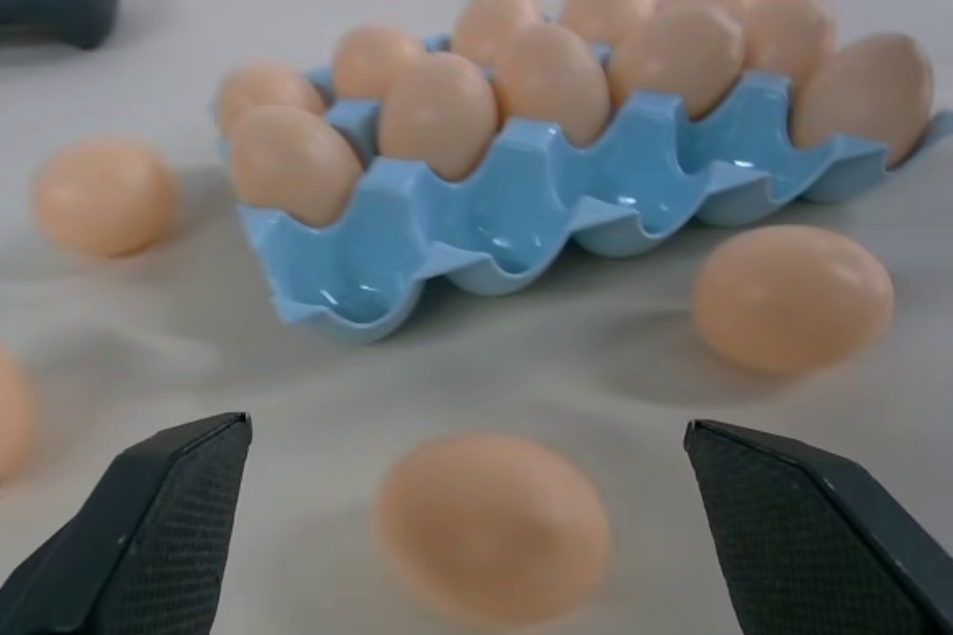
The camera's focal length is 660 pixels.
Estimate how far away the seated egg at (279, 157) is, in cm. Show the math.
Physical size: about 4.4 cm
Edges: (230, 140), (356, 185)
Apparent size = sqrt((356 - 230)^2 + (185 - 140)^2) = 134 px
Distance = focal length * physical size / apparent size = 660 * 4.4 / 134 = 21.7 cm
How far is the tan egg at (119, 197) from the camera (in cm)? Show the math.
Physical size: about 4.9 cm
Edges: (32, 197), (177, 197)
Apparent size = 177 - 32 = 145 px
Distance = focal length * physical size / apparent size = 660 * 4.9 / 145 = 22.3 cm
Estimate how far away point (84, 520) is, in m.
0.07
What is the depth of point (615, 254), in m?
0.21
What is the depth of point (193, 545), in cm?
7.8
